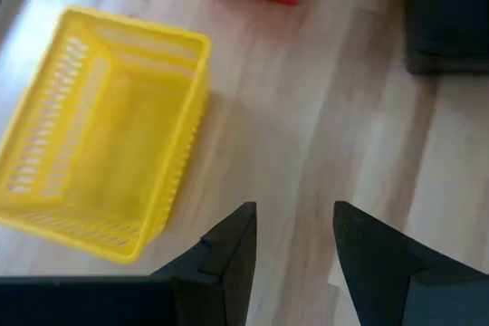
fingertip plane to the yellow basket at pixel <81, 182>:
13 cm
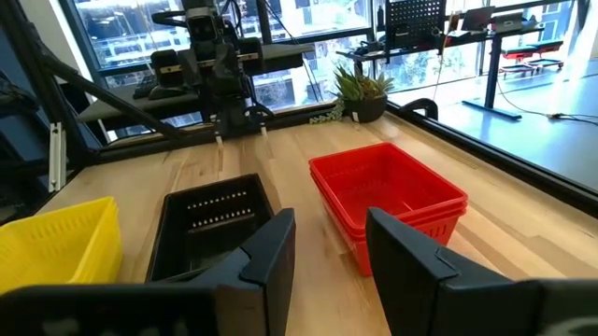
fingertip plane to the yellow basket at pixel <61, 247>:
21 cm
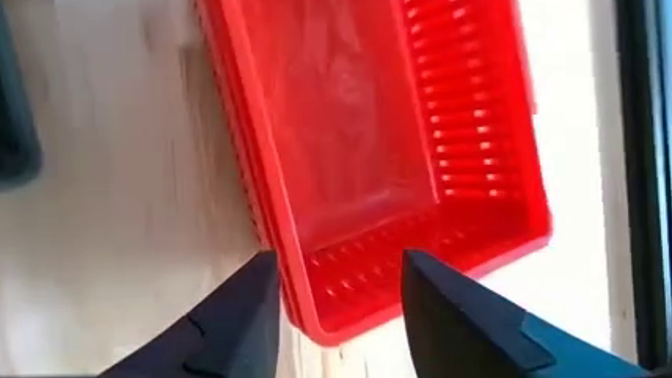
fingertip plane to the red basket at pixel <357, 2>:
16 cm
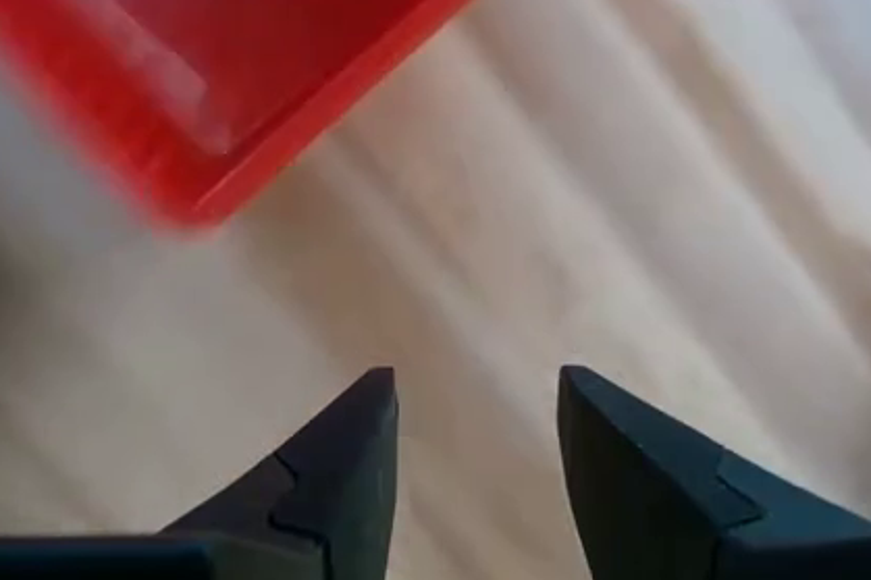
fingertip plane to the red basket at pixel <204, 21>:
11 cm
